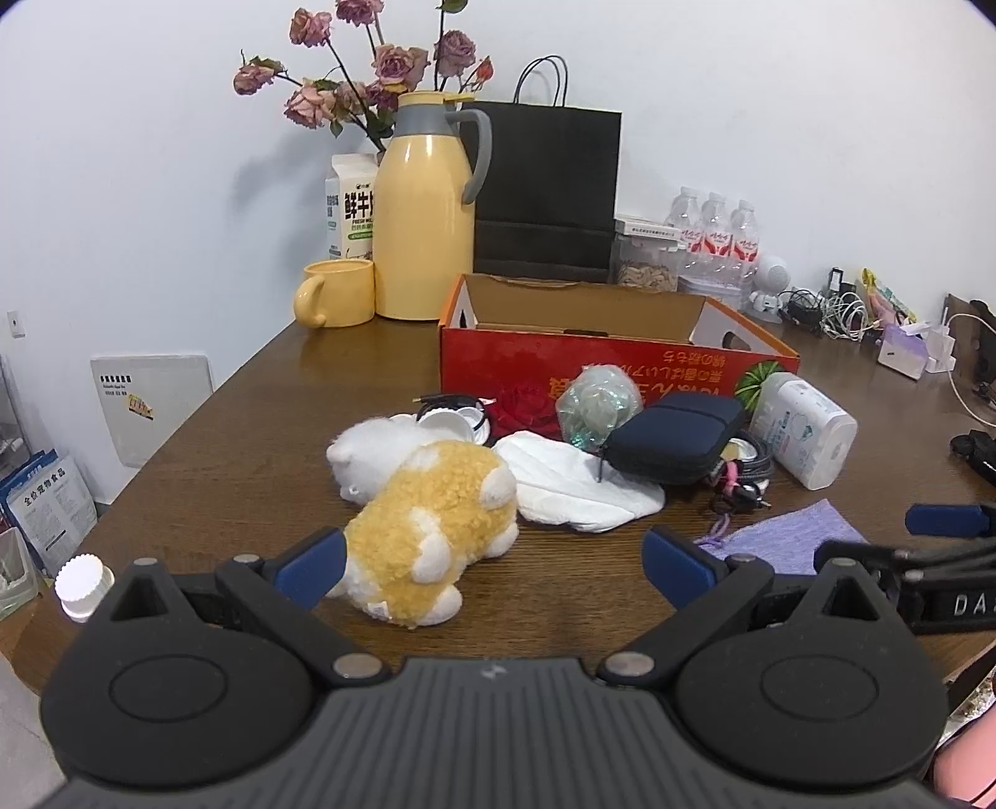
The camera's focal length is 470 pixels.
Input: If a fog effect that thickens with distance were added to this image, which of the yellow-and-white plush toy or the yellow thermos jug would look more washed out? Answer in JSON.
Output: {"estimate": "the yellow thermos jug"}
Input: Should a rope on the yellow mug be pulled leftwards to centre it in the frame? Answer in JSON.
Output: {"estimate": "no"}
Input: If each were laid down on its own shelf, which would need the shorter shelf, the yellow thermos jug or the yellow-and-white plush toy? Answer in JSON.
Output: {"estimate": "the yellow-and-white plush toy"}
Input: Which of the yellow-and-white plush toy or the yellow thermos jug would leave more free room in a box after being packed? Answer in JSON.
Output: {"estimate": "the yellow-and-white plush toy"}
Input: If I pad the canvas so the yellow mug ends up centred, which side needs no padding, right or left? Answer in JSON.
Output: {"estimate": "right"}
